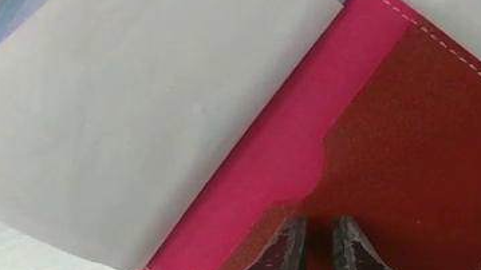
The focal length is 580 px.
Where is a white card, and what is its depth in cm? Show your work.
Position in the image: (107, 106)
Opposite edges: (36, 12), (229, 149)
Span in pixels = sqrt((229 - 36)^2 + (149 - 12)^2) = 237 px
True span ≈ 5.5 cm
Distance from the camera = focal length * true span / span in pixels = 580 * 5.5 / 237 = 13.5 cm
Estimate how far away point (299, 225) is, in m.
0.138
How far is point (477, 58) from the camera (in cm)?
14.9
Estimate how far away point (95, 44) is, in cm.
13.5
